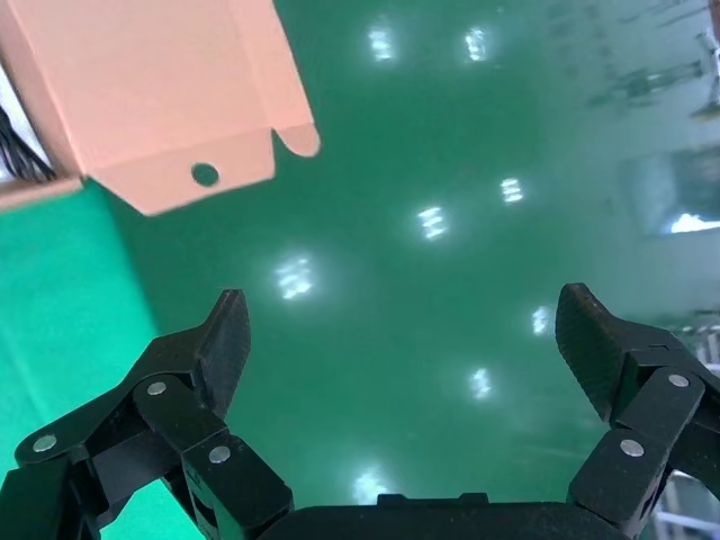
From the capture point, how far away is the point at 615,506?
69mm

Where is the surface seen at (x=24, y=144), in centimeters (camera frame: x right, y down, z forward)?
(-25.5, -9.5, 37.6)

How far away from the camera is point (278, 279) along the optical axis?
0.497 m

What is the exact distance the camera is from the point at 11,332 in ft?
1.206

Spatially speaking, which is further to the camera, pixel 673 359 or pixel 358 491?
pixel 358 491

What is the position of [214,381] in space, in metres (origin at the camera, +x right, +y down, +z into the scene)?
(-0.035, 0.027, 0.118)

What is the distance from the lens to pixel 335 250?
21.43 inches

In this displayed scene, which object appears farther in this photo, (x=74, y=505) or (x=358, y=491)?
(x=358, y=491)

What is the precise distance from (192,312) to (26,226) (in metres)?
0.142

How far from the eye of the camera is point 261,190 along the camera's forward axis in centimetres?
48.0

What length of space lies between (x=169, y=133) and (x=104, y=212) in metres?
0.086

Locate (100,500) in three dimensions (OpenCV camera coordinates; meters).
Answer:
(-0.049, 0.044, 0.093)

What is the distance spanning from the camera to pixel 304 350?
20.32 inches

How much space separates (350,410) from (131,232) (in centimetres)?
29.7

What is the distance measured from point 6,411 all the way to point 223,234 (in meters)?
0.213

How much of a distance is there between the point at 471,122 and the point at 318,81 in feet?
0.966

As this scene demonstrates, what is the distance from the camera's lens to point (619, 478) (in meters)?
0.074

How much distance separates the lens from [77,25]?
373 mm

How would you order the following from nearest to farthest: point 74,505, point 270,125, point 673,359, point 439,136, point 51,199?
point 74,505, point 673,359, point 51,199, point 270,125, point 439,136

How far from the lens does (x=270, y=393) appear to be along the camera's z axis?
19.22 inches

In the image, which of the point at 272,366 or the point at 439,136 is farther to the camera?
the point at 439,136

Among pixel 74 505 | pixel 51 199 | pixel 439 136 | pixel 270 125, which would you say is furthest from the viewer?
pixel 439 136

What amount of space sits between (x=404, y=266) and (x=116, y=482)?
1.759 ft
